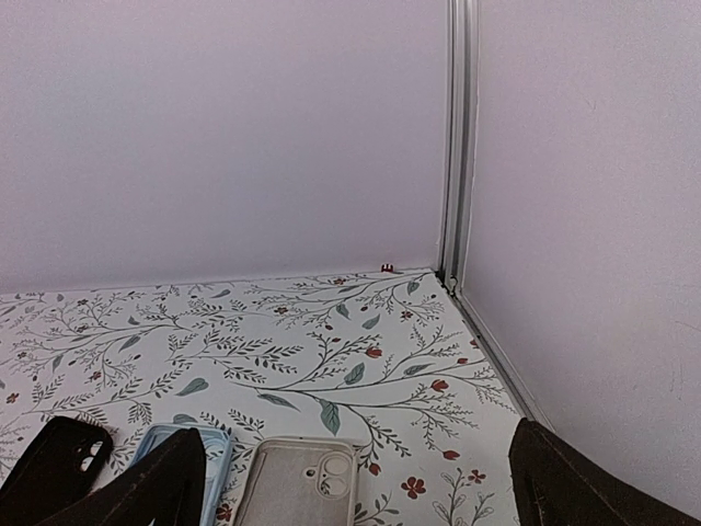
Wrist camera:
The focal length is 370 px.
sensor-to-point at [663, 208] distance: 6.8in
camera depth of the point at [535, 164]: 12.4in
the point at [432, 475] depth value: 8.9in
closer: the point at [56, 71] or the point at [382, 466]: The point at [382, 466]
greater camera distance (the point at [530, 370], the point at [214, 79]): The point at [214, 79]
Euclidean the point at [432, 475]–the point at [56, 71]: 24.5in
